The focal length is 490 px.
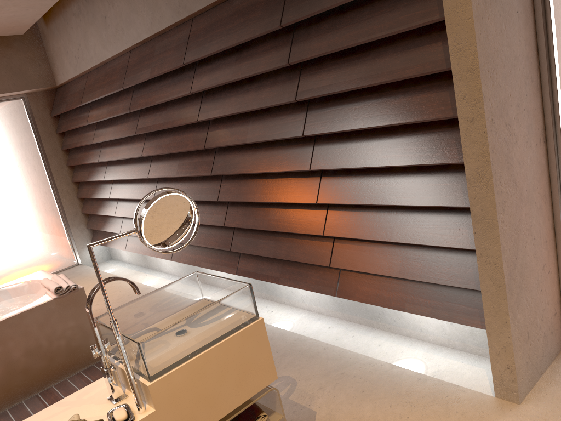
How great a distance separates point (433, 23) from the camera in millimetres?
2001

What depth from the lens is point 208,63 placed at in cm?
316

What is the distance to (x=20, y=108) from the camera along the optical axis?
17.3ft

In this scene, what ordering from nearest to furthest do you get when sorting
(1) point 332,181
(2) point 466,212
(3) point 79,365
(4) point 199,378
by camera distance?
(4) point 199,378 < (2) point 466,212 < (1) point 332,181 < (3) point 79,365

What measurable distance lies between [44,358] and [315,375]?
166 centimetres

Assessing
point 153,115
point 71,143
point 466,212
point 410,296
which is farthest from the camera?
point 71,143

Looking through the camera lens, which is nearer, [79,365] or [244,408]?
[244,408]

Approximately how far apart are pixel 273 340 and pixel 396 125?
147 cm

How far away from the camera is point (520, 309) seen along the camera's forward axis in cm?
191

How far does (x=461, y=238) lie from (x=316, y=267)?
106 centimetres

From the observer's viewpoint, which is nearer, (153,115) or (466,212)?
(466,212)

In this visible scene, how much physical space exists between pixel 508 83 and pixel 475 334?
1.25 m

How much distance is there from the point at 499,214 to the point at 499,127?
0.31 m

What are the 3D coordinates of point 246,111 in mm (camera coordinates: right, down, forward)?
(-202, -592, 2907)

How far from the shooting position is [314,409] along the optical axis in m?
2.18

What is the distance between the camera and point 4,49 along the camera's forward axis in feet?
16.1

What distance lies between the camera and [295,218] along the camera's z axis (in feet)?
9.61

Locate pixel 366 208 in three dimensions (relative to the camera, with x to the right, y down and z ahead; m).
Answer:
(0.45, -0.01, 2.54)

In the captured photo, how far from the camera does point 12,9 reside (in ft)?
12.8

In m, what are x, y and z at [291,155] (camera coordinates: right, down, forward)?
(0.06, -0.31, 2.78)

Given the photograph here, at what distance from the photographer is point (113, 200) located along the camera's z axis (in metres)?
5.07

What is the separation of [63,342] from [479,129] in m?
2.63

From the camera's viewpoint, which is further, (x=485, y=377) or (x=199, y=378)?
(x=485, y=377)
